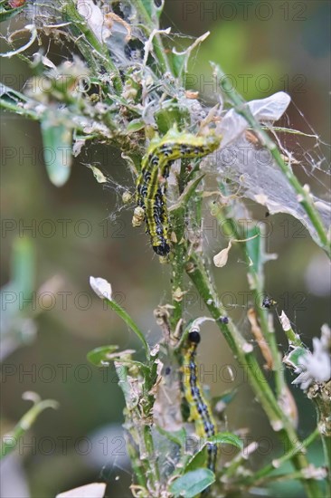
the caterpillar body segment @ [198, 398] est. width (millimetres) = 4
